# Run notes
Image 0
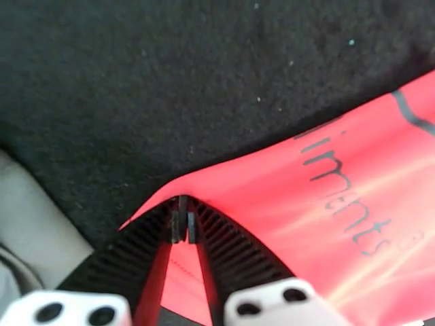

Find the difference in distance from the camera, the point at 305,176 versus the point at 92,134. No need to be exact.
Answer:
roughly 2 cm
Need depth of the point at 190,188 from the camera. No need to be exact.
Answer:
roughly 12 cm
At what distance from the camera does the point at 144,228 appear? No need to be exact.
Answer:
roughly 11 cm
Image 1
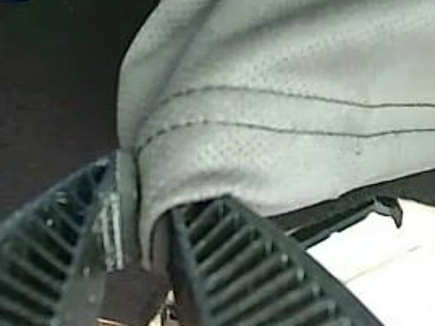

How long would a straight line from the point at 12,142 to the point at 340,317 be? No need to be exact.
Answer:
roughly 16 cm
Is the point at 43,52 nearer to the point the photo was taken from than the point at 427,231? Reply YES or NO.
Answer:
YES
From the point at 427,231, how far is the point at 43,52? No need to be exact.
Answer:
roughly 17 cm
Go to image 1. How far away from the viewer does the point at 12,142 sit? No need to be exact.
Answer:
roughly 23 cm
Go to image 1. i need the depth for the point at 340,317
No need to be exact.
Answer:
roughly 9 cm
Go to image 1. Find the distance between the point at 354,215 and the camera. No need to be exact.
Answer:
roughly 27 cm
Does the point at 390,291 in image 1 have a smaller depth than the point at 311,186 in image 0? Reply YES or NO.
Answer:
NO
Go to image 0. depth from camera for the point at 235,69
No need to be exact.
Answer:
roughly 9 cm
